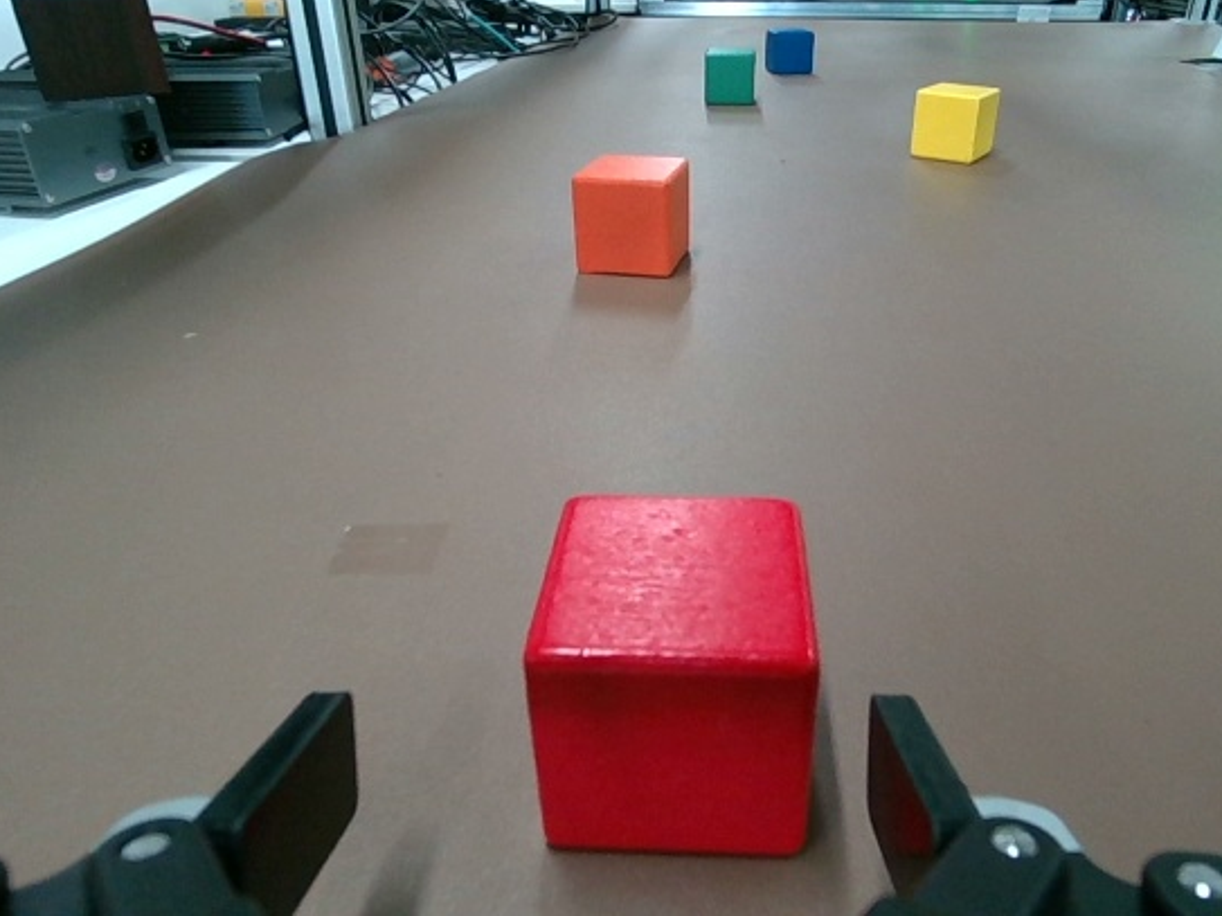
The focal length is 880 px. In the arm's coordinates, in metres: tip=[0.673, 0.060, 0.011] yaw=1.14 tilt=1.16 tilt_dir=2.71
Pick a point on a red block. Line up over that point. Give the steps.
Red block: at (674, 671)
Spot straight below the gripper: (614, 715)
Offset right in the image ~ 0.012 m
Offset up in the image ~ -0.012 m (as if seen from straight overhead; perspective puts the point's pixel above the landing spot)
Image right, in the arm's axes = (cos(yaw), sin(yaw)) = (cos(1.14), sin(1.14)) = (0.418, 0.909)
Image up, in the arm's axes = (-sin(yaw), cos(yaw)) = (-0.909, 0.418)
Move = offset right * image right + offset up * image up = 0.012 * (0.418, 0.909) + (-0.012) * (-0.909, 0.418) = (0.016, 0.006) m
New position = tip + move = (0.673, 0.060) + (0.016, 0.006) = (0.689, 0.066) m
Distance to move = sqrt(0.016**2 + 0.006**2) = 0.017 m
Lined up before the move (within 0.02 m)? 0.017 < 0.02, so yes
